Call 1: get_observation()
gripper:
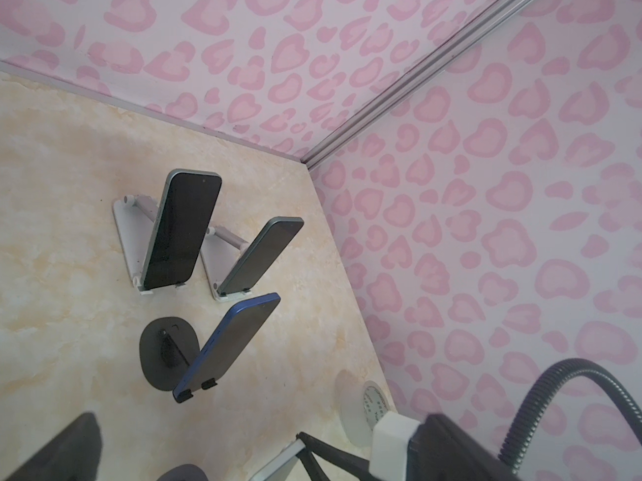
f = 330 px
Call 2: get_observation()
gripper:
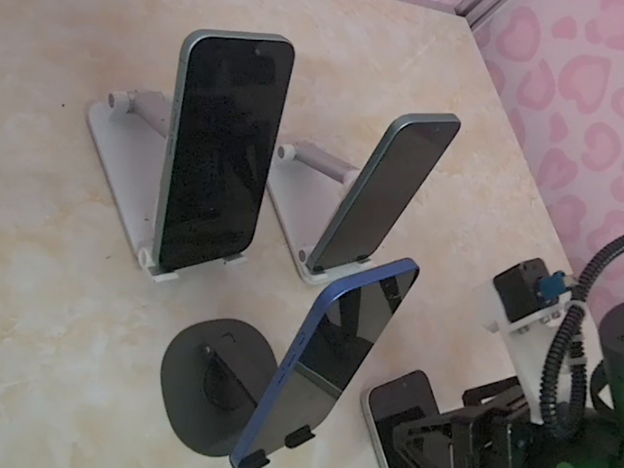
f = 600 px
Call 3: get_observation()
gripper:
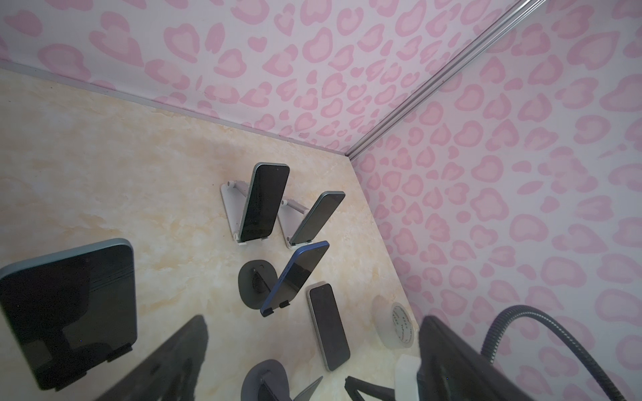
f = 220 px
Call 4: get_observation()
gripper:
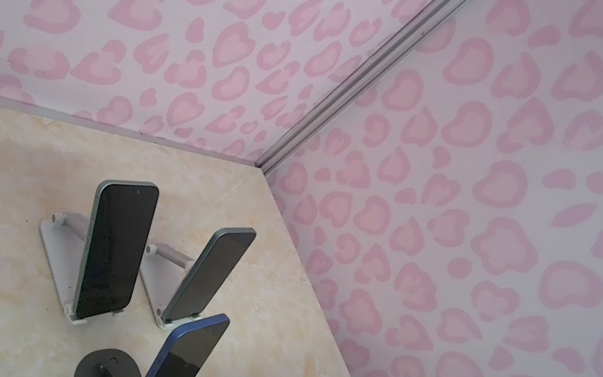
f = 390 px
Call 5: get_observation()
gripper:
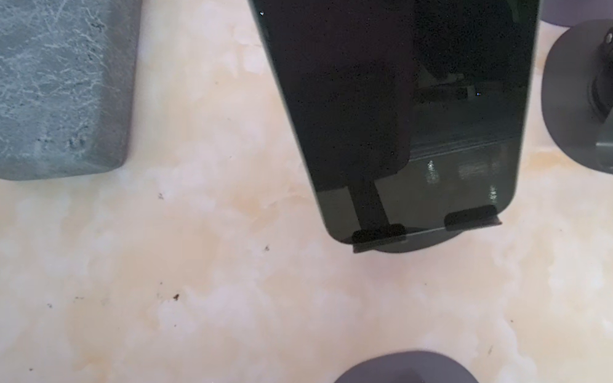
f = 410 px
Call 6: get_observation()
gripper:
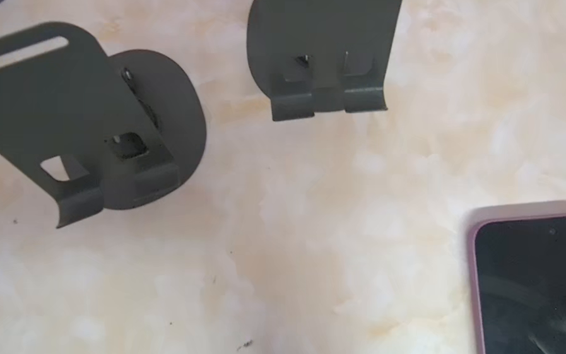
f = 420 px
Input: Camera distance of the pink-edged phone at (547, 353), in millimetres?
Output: 213
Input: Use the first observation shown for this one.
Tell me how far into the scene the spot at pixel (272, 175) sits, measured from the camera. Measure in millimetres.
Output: 733
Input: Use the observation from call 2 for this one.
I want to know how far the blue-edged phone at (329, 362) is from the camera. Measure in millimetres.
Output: 330
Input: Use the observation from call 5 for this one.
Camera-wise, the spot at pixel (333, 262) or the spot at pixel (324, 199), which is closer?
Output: spot at pixel (324, 199)
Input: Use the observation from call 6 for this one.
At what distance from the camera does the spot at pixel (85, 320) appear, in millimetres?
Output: 238
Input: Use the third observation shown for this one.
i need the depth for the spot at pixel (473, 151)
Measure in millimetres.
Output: 639
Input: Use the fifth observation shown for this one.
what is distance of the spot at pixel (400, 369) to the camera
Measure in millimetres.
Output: 176
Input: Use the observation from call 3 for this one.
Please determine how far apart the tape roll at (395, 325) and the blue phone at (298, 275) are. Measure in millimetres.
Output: 381
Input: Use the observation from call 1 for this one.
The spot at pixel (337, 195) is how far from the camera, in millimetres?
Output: 902
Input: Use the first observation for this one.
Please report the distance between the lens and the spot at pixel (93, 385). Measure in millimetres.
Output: 300
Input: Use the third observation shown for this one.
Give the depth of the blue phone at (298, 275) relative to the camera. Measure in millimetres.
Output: 346
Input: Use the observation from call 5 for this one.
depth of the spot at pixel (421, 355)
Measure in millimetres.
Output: 176
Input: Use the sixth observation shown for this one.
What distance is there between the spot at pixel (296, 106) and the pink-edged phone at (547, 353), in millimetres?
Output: 177
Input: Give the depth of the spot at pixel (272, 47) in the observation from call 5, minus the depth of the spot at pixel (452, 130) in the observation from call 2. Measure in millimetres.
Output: -306
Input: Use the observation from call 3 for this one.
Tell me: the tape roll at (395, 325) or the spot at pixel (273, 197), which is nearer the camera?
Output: spot at pixel (273, 197)
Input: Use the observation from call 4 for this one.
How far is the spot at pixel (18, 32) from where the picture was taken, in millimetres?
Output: 421
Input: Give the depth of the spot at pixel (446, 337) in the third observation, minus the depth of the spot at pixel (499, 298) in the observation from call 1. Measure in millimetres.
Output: -634
